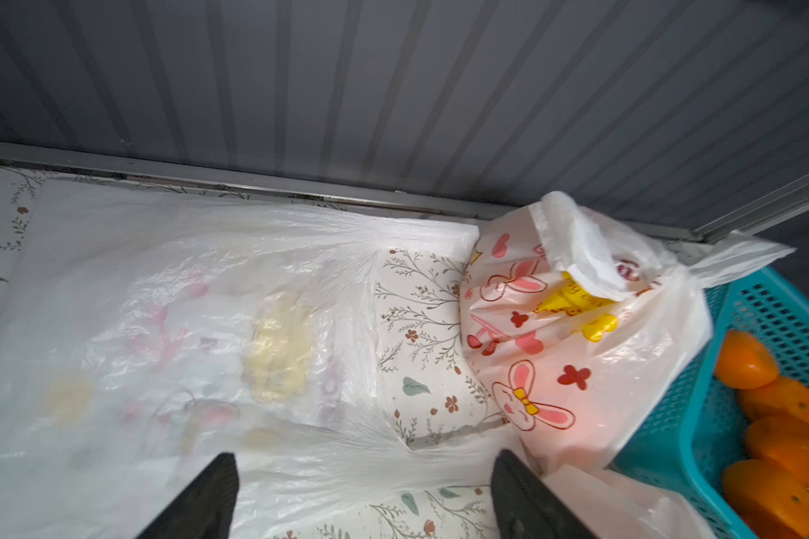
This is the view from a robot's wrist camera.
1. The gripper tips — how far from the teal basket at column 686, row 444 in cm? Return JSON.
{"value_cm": 35.1}
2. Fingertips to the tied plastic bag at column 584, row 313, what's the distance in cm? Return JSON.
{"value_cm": 27.1}
